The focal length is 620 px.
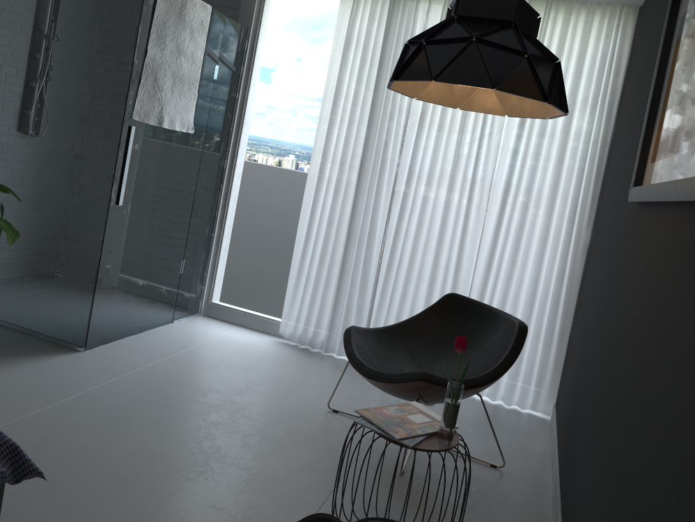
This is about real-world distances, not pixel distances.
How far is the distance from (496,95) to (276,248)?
2.48 metres

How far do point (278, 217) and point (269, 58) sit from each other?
1.15m

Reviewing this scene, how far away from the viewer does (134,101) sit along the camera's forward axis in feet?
10.8

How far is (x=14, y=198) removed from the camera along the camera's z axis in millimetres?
3529

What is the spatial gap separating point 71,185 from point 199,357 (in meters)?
1.23

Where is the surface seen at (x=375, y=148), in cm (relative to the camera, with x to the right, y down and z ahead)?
(18, -75, 404)

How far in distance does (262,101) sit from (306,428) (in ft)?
7.84

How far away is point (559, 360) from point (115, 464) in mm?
2560

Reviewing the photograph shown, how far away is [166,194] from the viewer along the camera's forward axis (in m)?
3.82

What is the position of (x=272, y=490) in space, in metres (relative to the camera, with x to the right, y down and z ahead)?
(-0.29, 0.88, 2.46)

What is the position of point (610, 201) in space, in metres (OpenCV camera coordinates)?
(1.28, -0.29, 2.98)

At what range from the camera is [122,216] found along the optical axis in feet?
11.4

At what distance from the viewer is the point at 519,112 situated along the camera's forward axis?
2.20 metres

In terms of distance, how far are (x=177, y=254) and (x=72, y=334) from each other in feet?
2.88

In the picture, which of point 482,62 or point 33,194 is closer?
point 482,62

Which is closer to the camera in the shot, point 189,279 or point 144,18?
point 144,18

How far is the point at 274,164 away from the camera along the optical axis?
4376 millimetres

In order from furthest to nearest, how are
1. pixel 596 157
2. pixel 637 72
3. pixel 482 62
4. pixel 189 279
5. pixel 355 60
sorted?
pixel 189 279 > pixel 355 60 > pixel 596 157 > pixel 637 72 > pixel 482 62

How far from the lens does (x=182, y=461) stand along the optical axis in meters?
2.53

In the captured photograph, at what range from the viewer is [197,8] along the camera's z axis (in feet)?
11.8

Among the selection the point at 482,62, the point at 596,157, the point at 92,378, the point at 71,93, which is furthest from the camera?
the point at 596,157

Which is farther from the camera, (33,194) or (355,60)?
(355,60)

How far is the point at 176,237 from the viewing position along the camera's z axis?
4.05 m
